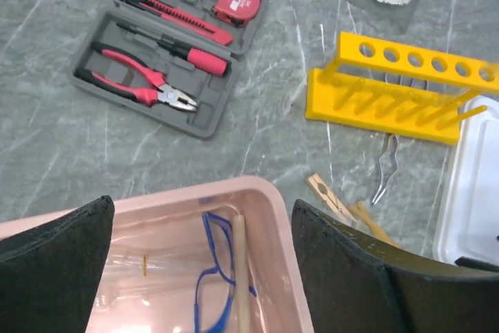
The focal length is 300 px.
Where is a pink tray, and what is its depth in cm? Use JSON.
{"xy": [247, 195], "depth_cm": 27.9}
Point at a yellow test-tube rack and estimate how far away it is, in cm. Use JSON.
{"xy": [400, 112], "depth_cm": 43.5}
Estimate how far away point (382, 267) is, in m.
0.069
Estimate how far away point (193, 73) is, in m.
0.409
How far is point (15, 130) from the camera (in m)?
0.378
